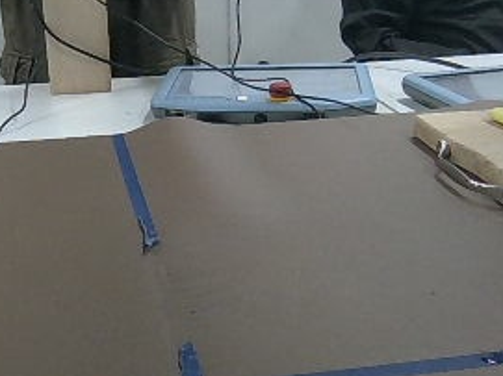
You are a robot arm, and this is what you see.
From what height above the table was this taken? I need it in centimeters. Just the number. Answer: 20.8
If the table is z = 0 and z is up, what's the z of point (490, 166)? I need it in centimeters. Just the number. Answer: 1.6
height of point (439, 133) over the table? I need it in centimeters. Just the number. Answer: 1.7
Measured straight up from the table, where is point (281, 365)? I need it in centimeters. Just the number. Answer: 0.0
